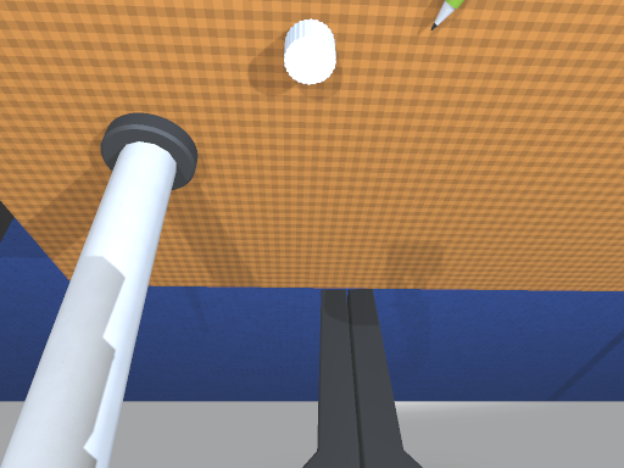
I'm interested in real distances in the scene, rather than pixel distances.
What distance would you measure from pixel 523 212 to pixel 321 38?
1.148 feet

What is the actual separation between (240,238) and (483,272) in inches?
14.53

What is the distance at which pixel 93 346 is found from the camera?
25.8cm

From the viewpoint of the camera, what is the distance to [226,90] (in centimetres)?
36.5

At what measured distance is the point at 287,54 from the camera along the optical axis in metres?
0.311

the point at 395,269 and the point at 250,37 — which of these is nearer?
the point at 250,37

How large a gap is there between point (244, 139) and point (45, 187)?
24.2cm

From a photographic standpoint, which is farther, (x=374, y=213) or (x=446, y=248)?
(x=446, y=248)

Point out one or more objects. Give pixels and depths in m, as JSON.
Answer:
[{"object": "cap", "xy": [310, 51], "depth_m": 0.310}]

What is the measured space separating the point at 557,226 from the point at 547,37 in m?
0.283

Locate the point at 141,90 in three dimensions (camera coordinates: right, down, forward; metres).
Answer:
(-0.151, -0.128, 0.364)

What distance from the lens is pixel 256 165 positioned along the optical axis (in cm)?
43.8

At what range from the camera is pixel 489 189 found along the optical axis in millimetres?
473

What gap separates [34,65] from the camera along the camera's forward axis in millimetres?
343

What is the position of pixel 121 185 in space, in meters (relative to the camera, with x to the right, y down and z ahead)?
(-0.164, -0.041, 0.350)

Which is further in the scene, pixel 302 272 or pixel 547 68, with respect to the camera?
pixel 302 272

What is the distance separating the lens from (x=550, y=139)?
41.4 centimetres

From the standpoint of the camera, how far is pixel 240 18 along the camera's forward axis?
314 millimetres
